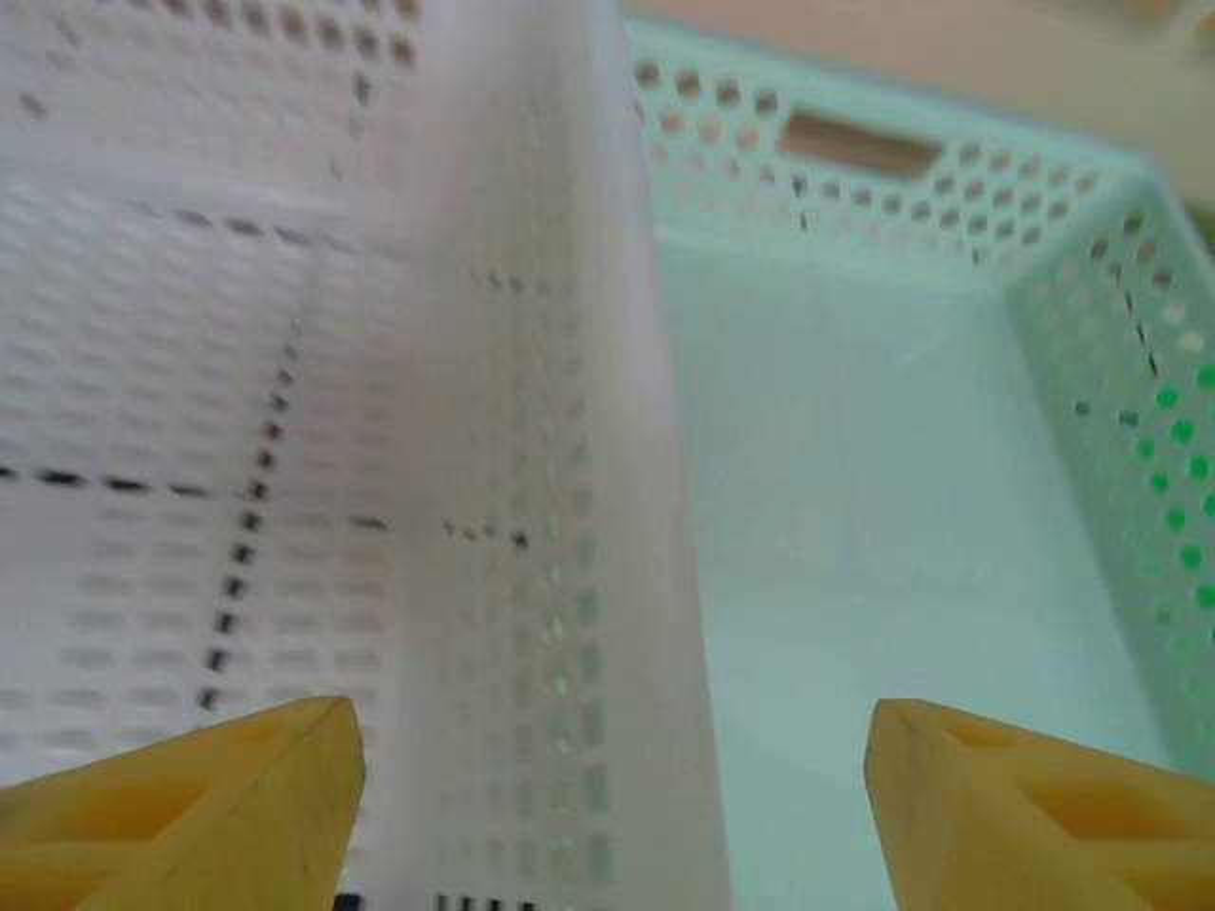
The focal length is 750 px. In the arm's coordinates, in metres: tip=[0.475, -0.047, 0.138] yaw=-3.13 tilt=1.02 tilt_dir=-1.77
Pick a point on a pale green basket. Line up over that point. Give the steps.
Pale green basket: pixel (946, 371)
Going straight down, the gripper lands at: (472, 807)
Gap right in the picture ≈ 0.191 m
Gap up in the picture ≈ 0.180 m
Picture right, in the arm's axes = (cos(yaw), sin(yaw)) = (cos(-3.13), sin(-3.13)) = (-1.000, -0.012)
Picture up, in the arm's axes = (-sin(yaw), cos(yaw)) = (0.012, -1.000)
Move = gap right * picture right + gap up * picture up = 0.191 * (-1.000, -0.012) + 0.180 * (0.012, -1.000) = (-0.189, -0.182) m
Goal = tip + move = (0.475, -0.047) + (-0.189, -0.182) = (0.286, -0.229) m
Distance to move = sqrt((-0.189)^2 + (-0.182)^2) = 0.262 m
Already lined up (within 0.02 m)? 0.262 >= 0.02, so no
